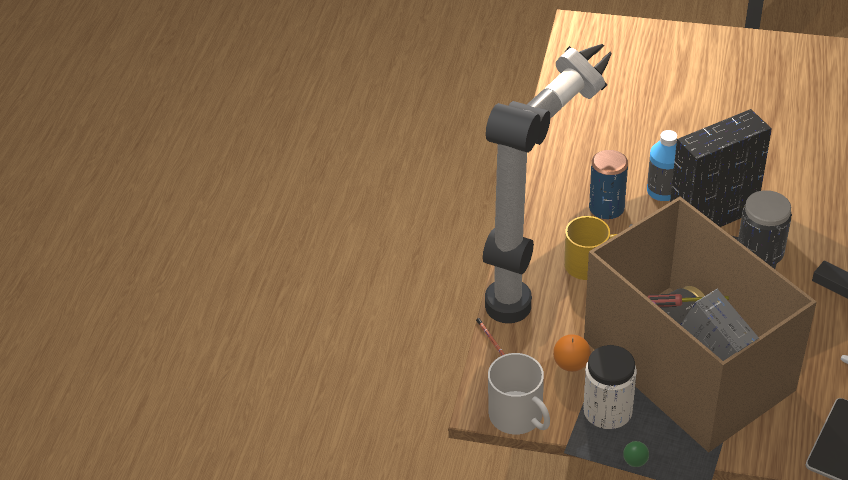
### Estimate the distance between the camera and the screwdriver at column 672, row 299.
It's 7.8 feet away.

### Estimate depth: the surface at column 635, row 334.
It's roughly 7.6 feet from the lens.

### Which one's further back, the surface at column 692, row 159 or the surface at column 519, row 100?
The farther one is the surface at column 519, row 100.

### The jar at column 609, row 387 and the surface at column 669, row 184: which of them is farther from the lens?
The surface at column 669, row 184.

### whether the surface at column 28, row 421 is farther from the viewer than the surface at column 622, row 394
Yes

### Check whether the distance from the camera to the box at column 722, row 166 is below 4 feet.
No

